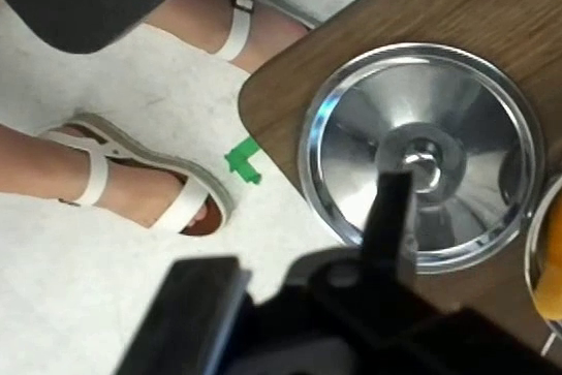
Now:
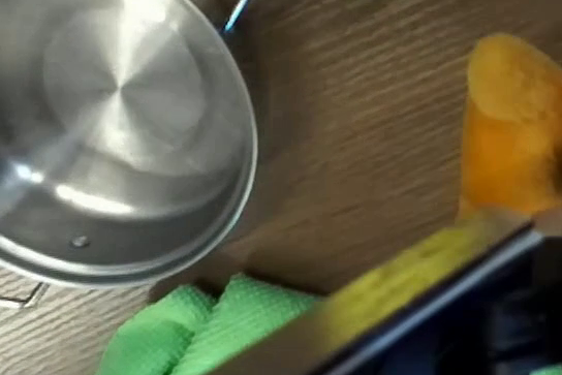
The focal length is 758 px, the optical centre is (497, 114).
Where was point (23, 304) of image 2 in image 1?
out of view
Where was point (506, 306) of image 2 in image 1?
on the gripper
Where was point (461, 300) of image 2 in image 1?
on the gripper
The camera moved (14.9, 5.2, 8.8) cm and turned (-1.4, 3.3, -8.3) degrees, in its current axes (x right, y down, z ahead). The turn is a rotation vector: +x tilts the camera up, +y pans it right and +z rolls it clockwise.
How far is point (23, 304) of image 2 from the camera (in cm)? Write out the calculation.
In image 1: out of view, so can't triangulate
Estimated depth ≈ 26.1 cm
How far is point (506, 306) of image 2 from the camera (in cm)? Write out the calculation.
In image 1: it moves with the camera, so can't triangulate
Estimated depth ≈ 11.7 cm
